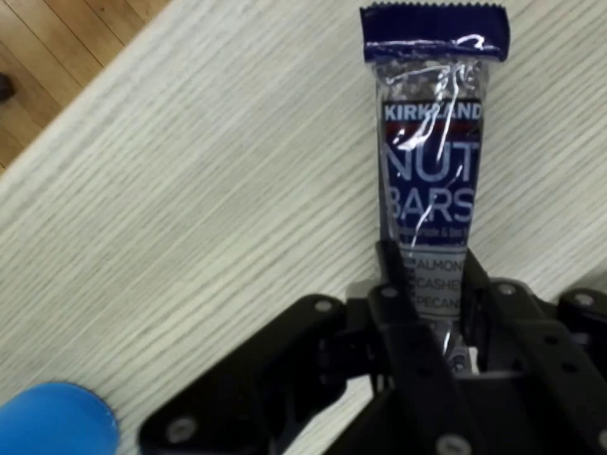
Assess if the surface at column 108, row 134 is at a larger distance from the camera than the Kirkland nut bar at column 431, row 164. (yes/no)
yes
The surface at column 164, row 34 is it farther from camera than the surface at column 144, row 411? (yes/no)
no
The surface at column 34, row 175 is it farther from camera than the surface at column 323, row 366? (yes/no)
yes
